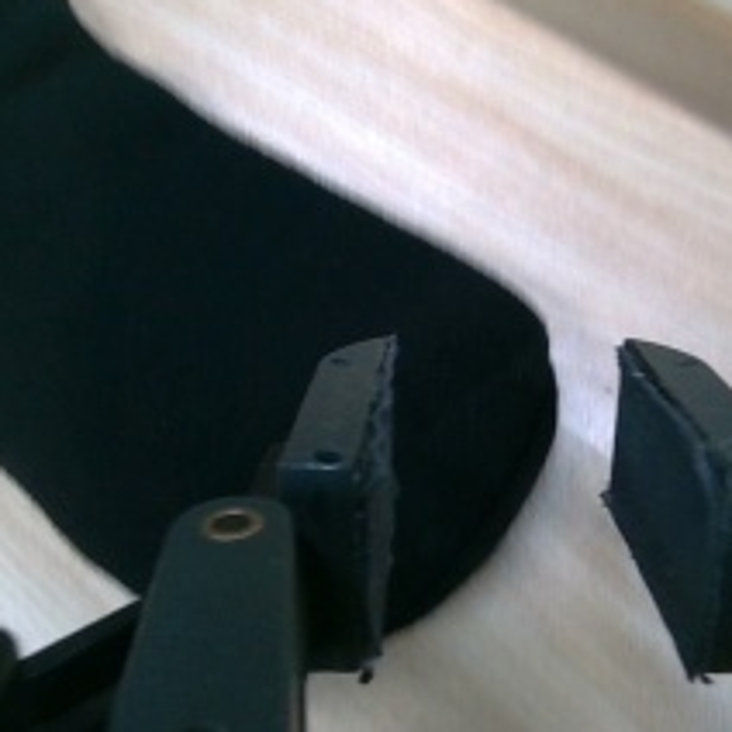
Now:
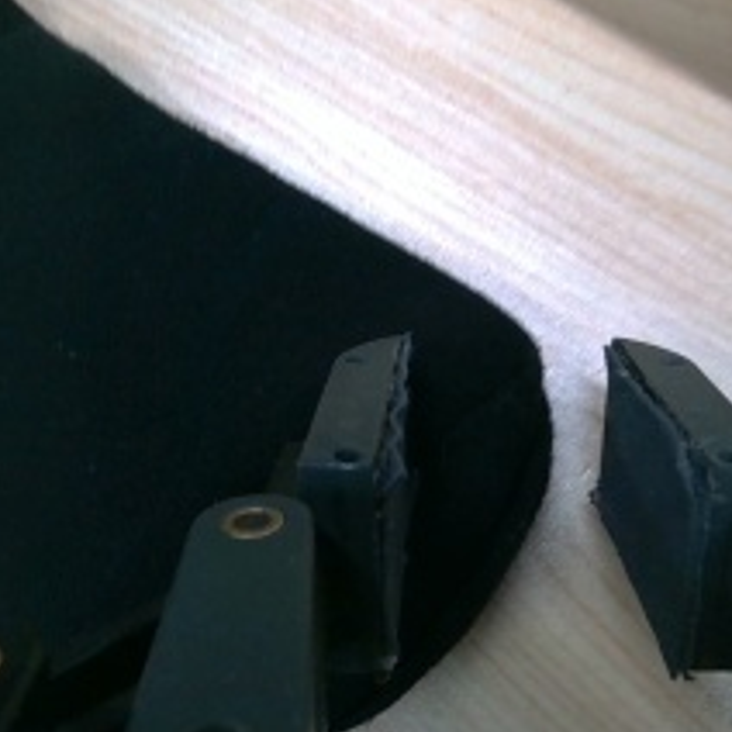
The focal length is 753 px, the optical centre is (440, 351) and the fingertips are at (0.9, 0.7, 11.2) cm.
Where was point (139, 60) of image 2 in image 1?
[196, 78]
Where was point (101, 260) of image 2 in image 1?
[166, 248]
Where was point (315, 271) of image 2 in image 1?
[354, 257]
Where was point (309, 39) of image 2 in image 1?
[345, 62]
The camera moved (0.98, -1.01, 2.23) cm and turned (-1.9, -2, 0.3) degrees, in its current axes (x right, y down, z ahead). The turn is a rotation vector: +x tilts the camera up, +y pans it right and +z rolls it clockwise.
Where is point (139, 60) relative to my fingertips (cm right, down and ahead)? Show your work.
Match in image 1: (196, 78)
Lens distortion: small
Without the rotation = (196, 78) rotated by (1.9, 2, -0.3) degrees = (220, 54)
Parallax in x = 220 - 139 = 81 px
Pixels from centre = 220 - 440 = -220 px
Depth = (focal length * move right - pixels from centre * move ahead) / parallax = (753 * 0.98 - (-220) * 2.23) / 81 = (737.94 - (-490.6)) / 81 = 1228.54 / 81 = 15.2 cm
Right of the camera = (x - centre x) * depth / focal length = (139 - 440) * 15.2 / 753 = -6.1 cm
Down from the camera = (y - centre y) * depth / focal length = (60 - 351) * 15.2 / 753 = -5.9 cm
From the fingertips = (right, down, depth) - fingertips = (-6.1, -5.9, 15.2) - (0.9, 0.7, 11.2) = (-7.0, -6.6, 4.0) cm
Would closing now pinch that exact spot? no
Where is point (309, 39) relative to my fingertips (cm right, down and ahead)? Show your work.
Match in image 1: (345, 62)
Lens distortion: small
Without the rotation = (345, 62) rotated by (1.9, 2, -0.3) degrees = (369, 35)
Parallax in x = 369 - 309 = 60 px
Pixels from centre = 369 - 440 = -71 px
Depth = (focal length * move right - pixels from centre * move ahead) / parallax = (753 * 0.98 - (-71) * 2.23) / 60 = (737.94 - (-158.33)) / 60 = 896.27 / 60 = 14.9 cm
Right of the camera = (x - centre x) * depth / focal length = (309 - 440) * 14.9 / 753 = -2.6 cm
Down from the camera = (y - centre y) * depth / focal length = (39 - 351) * 14.9 / 753 = -6.2 cm
From the fingertips = (right, down, depth) - fingertips = (-2.6, -6.2, 14.9) - (0.9, 0.7, 11.2) = (-3.5, -6.9, 3.7) cm
Would closing now pinch that exact spot? no
